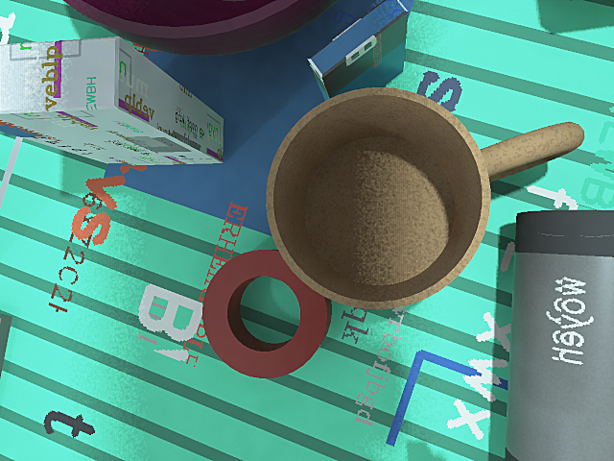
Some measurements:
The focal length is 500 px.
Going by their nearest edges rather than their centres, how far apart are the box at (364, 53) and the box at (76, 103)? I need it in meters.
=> 0.050
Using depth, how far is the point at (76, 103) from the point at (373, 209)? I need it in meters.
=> 0.126
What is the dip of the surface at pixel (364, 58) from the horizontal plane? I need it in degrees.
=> 90
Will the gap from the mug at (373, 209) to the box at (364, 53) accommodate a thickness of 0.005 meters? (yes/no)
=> yes
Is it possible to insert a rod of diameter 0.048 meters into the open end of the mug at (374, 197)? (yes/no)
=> yes
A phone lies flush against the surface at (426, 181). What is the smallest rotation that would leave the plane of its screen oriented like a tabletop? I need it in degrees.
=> 0
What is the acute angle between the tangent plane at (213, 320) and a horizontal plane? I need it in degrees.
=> 0
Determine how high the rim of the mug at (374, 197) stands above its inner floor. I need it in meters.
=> 0.056
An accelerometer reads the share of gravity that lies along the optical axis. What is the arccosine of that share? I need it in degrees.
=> 9
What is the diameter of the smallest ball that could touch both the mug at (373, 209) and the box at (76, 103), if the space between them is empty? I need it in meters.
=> 0.039
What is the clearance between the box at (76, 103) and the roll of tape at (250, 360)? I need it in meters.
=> 0.045
